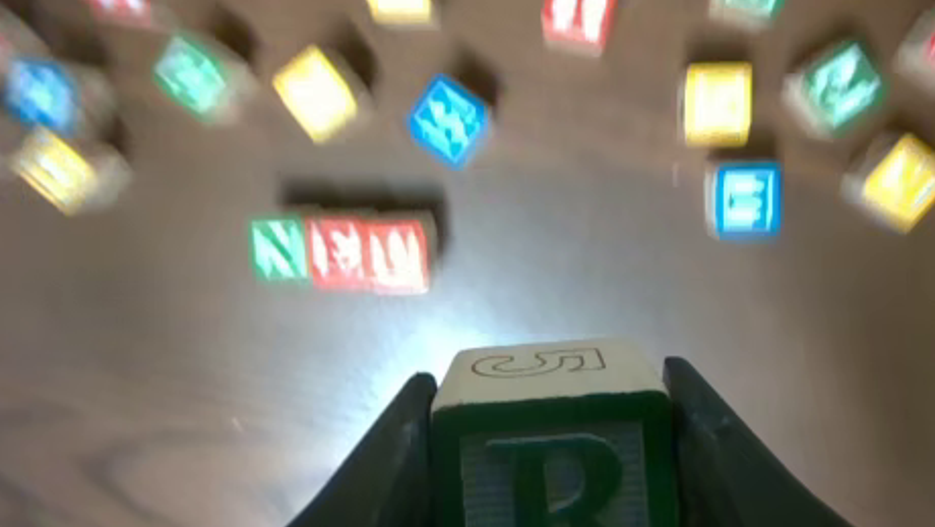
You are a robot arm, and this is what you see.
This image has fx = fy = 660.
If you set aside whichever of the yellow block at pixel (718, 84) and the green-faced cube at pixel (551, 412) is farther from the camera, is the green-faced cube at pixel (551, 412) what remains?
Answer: yes
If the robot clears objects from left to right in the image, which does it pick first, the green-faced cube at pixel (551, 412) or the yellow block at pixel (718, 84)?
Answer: the green-faced cube
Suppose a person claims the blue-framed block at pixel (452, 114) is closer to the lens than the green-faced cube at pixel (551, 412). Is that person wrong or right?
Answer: wrong
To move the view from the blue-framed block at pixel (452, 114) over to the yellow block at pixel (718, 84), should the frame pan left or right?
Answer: right
